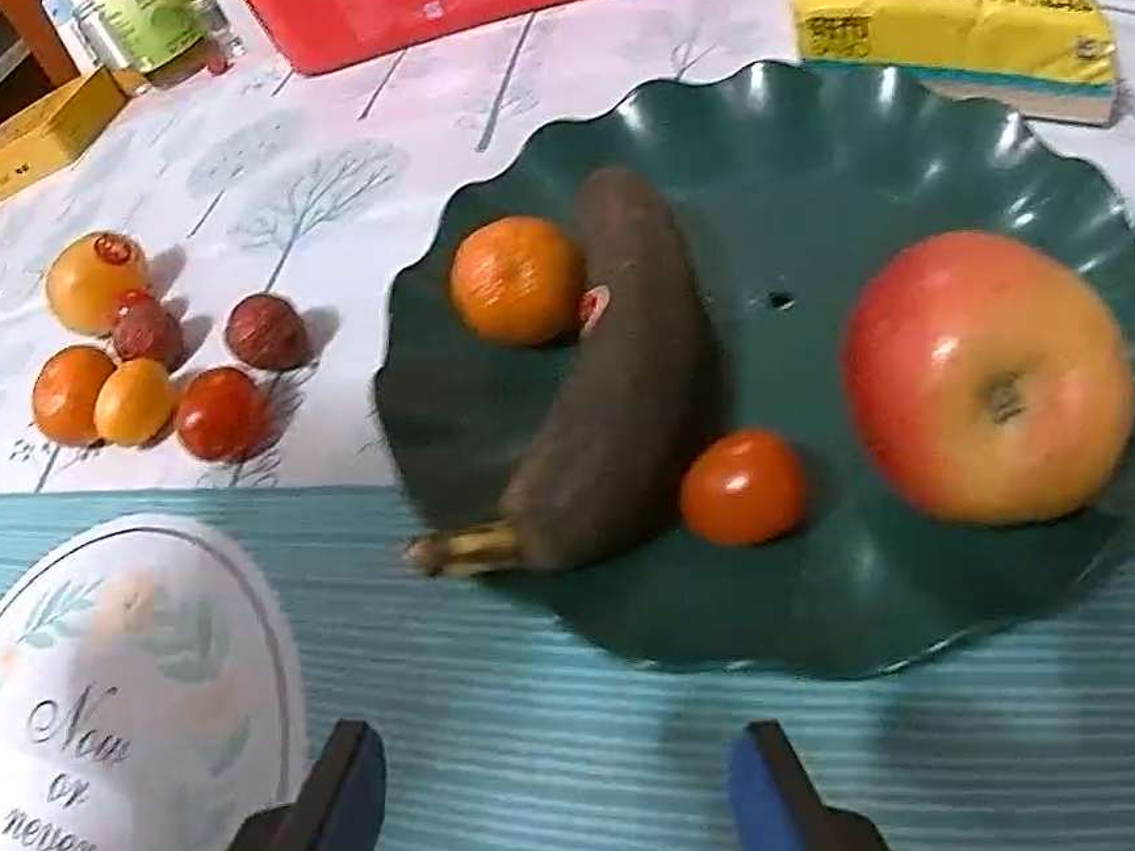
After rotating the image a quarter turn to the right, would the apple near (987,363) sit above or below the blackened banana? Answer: below
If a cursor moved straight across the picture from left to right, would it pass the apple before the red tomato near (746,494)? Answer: no
